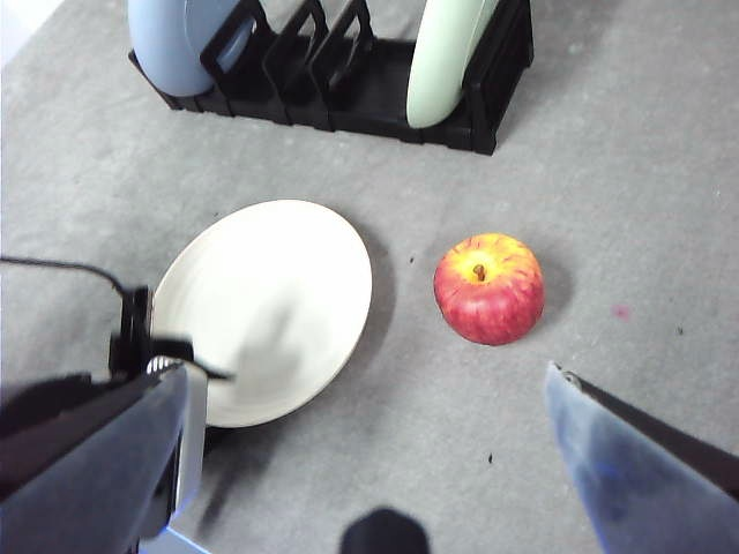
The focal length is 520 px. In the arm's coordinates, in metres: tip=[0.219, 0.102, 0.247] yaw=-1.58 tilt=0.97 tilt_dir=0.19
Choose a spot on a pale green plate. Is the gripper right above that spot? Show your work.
Pale green plate: pixel (445, 57)
Spot straight below the gripper: (478, 515)
Offset right in the image: about 0.018 m (measured in the arm's xy plane; from this camera angle, the point appears left of the landing spot)
Offset up in the image: about 0.263 m
Image right, in the arm's axes = (cos(yaw), sin(yaw)) = (cos(-1.58), sin(-1.58)) = (-0.009, -1.000)
Image up, in the arm's axes = (-sin(yaw), cos(yaw)) = (1.000, -0.009)
Move = offset right * image right + offset up * image up = 0.018 * (-0.009, -1.000) + 0.263 * (1.000, -0.009) = (0.263, -0.020) m
Goal = tip + move = (0.219, 0.102) + (0.263, -0.020) = (0.482, 0.082) m
Length of the move = sqrt(0.263^2 + (-0.020)^2) = 0.264 m
Lined up (within 0.02 m)? 0.264 >= 0.02, so no
